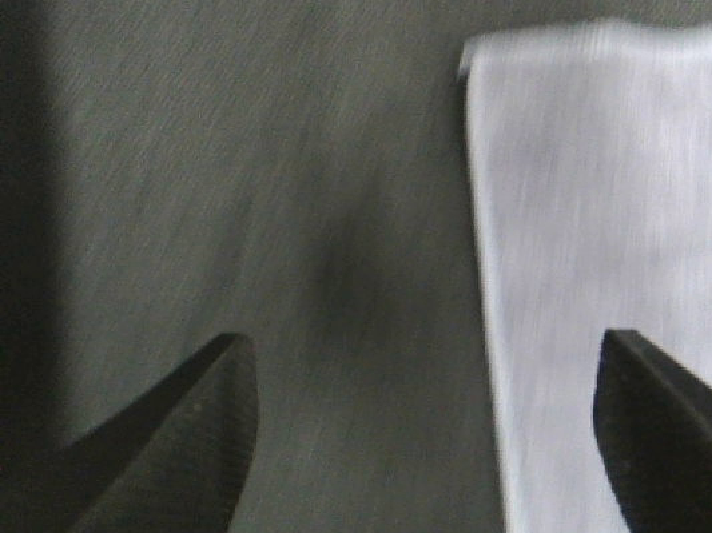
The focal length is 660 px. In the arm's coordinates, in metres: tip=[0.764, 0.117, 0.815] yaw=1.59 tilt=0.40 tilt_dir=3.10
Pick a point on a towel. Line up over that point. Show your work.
Towel: at (669, 249)
Spot straight below the gripper: (411, 319)
Gap right in the picture: about 0.080 m
Gap up in the picture: about 0.023 m
Picture right, in the arm's axes = (cos(yaw), sin(yaw)) = (cos(1.59), sin(1.59)) = (-0.019, 1.000)
Picture up, in the arm's axes = (-sin(yaw), cos(yaw)) = (-1.000, -0.019)
Move = gap right * picture right + gap up * picture up = 0.080 * (-0.019, 1.000) + 0.023 * (-1.000, -0.019) = (-0.025, 0.080) m
Goal = tip + move = (0.764, 0.117) + (-0.025, 0.080) = (0.739, 0.197) m
Length of the move = sqrt((-0.025)^2 + 0.080^2) = 0.084 m
Lined up before the move (within 0.02 m)? 0.084 >= 0.02, so no
